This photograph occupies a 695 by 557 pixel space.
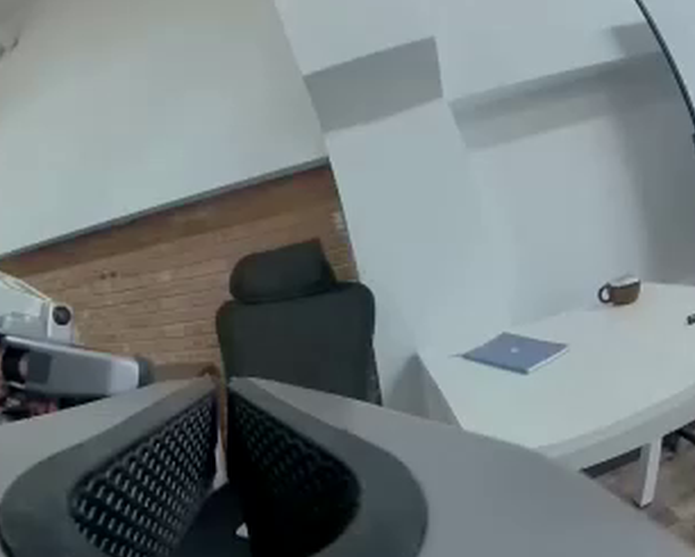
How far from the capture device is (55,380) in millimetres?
154

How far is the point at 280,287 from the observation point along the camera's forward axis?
1.012 metres

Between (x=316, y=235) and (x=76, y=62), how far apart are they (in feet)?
4.630

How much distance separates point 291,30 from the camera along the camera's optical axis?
85.6 cm

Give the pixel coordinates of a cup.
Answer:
[623,292]

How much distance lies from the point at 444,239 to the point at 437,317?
22.2cm

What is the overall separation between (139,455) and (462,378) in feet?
2.684

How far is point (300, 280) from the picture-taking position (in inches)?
39.40

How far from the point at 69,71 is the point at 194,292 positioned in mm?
1246

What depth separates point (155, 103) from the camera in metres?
1.074

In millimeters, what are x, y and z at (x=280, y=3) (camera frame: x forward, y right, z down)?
(849, -149, -844)

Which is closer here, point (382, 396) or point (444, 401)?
point (444, 401)

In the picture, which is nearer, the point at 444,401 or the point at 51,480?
the point at 51,480

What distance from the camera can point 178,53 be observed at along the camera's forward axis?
1056 millimetres

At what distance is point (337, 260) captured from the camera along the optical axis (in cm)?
126.4

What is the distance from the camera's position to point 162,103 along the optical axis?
1074 millimetres

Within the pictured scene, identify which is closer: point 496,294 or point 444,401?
point 444,401

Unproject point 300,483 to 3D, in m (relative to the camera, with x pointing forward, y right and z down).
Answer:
(0.083, -0.009, 0.051)
